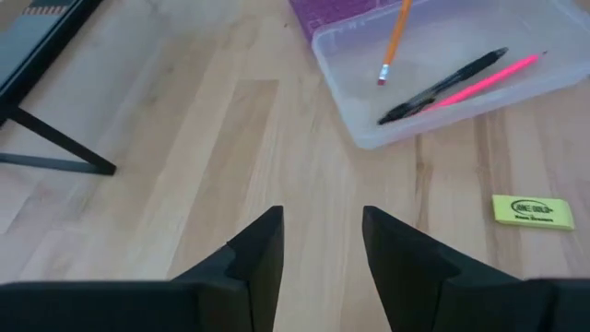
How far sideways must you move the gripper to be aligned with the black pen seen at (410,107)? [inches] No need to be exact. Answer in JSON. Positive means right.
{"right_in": 4}
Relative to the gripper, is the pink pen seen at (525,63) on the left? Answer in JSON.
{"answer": false}
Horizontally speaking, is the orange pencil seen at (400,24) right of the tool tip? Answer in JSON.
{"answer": true}
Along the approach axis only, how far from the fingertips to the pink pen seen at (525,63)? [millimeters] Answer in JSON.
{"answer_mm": 187}
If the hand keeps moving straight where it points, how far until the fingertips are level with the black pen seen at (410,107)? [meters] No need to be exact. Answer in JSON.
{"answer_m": 0.17}
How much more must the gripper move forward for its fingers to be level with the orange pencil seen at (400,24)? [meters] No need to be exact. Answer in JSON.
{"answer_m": 0.24}
